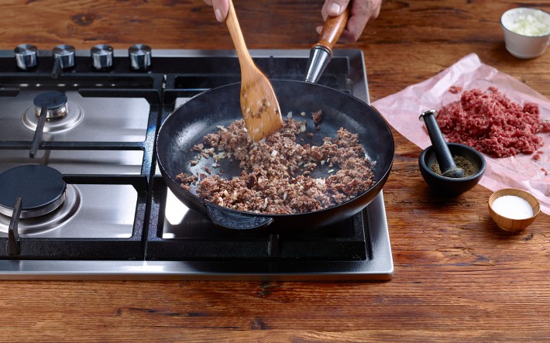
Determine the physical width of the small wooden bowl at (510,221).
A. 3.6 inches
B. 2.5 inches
B.
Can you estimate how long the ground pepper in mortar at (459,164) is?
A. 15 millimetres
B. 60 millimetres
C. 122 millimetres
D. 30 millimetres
B.
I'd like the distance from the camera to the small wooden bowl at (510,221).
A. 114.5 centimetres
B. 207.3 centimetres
A.
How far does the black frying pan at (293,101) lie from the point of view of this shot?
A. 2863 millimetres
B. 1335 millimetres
B.
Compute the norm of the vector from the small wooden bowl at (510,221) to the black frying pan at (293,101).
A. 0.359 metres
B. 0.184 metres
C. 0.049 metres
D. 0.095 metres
A.
